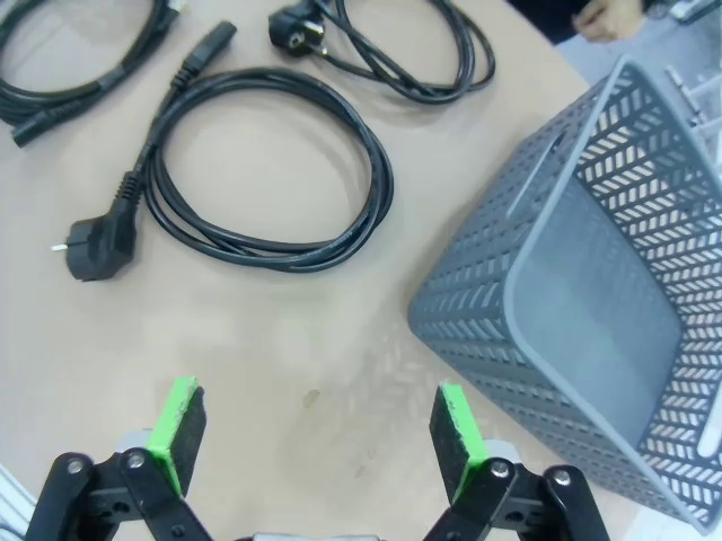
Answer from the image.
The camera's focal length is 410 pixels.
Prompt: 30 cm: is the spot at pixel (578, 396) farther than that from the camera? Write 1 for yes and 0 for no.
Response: 0

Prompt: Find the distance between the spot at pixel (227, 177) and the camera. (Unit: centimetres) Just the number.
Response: 24.9

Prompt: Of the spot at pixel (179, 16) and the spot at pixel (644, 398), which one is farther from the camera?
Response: spot at pixel (644, 398)

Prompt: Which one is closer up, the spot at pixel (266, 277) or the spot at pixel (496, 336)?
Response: spot at pixel (496, 336)

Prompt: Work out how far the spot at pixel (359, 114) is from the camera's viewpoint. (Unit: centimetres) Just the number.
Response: 27.8

